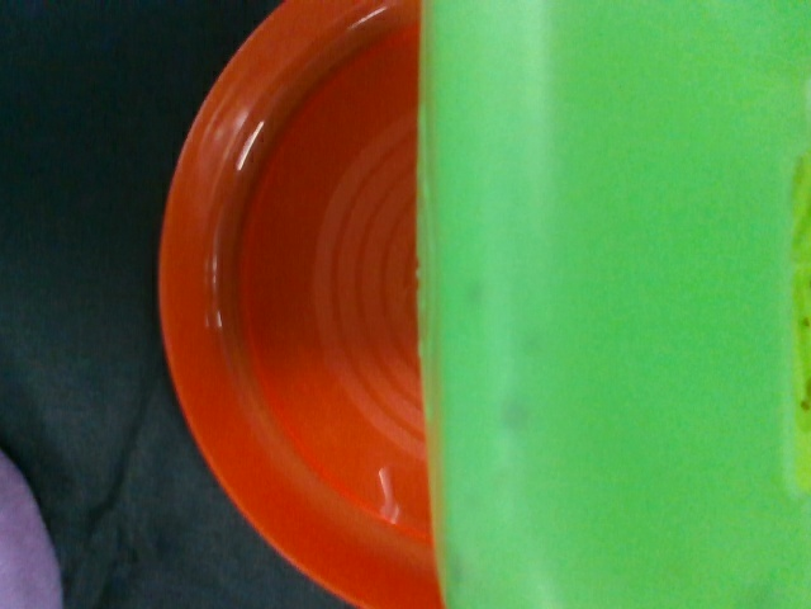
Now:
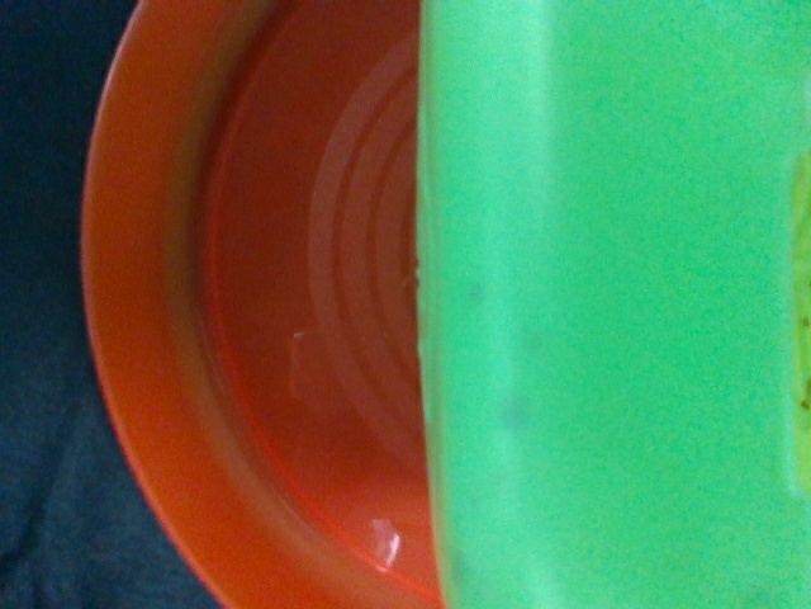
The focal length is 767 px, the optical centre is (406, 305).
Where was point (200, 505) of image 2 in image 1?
[243, 466]
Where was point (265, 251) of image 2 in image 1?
[285, 284]
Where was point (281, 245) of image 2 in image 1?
[297, 279]
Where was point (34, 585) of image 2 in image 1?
[118, 528]
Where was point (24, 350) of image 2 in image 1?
[110, 357]
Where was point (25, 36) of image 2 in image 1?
[107, 127]
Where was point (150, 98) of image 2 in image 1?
[204, 178]
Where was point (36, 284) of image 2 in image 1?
[118, 309]
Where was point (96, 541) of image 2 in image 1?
[164, 495]
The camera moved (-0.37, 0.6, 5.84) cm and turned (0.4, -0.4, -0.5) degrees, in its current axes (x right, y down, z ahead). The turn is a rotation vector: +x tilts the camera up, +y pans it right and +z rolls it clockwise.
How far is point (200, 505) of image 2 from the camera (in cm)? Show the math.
In image 1: (243, 466)
Lens distortion: small
Without the rotation = (243, 466) rotated by (-0.4, 0.4, 0.5) degrees = (247, 470)
Parallax in x = 247 - 200 = 47 px
Pixels from centre = 247 - 406 = -159 px
Depth = (focal length * move right - pixels from centre * move ahead) / parallax = (767 * (-0.37) - (-159) * 5.84) / 47 = (-283.79 - (-928.56)) / 47 = 644.77 / 47 = 13.7 cm
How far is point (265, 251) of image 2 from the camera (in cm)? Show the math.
In image 1: (285, 284)
Lens distortion: small
Without the rotation = (285, 284) rotated by (-0.4, 0.4, 0.5) degrees = (291, 288)
Parallax in y = 288 - 251 = 37 px
Pixels from centre = 288 - 305 = -17 px
Depth = (focal length * move down - pixels from centre * move ahead) / parallax = (767 * 0.6 - (-17) * 5.84) / 37 = (460.2 - (-99.28)) / 37 = 559.48 / 37 = 15.1 cm
